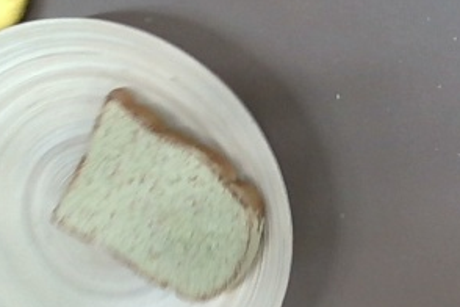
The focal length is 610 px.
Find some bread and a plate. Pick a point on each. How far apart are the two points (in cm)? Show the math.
Bread: pixel (152, 196), depth: about 42.0 cm
Plate: pixel (19, 295), depth: about 47.0 cm
Difference across the image: about 14.3 cm
Depth difference = 47.0 - 42.0 = 5.0 cm
Total distance = sqrt(difference across the image^2 + depth difference^2) = sqrt(14.3^2 + 5.0^2) = 15.1 cm
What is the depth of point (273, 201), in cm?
40.8
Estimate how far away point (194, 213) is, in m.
0.42
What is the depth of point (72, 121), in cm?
43.6
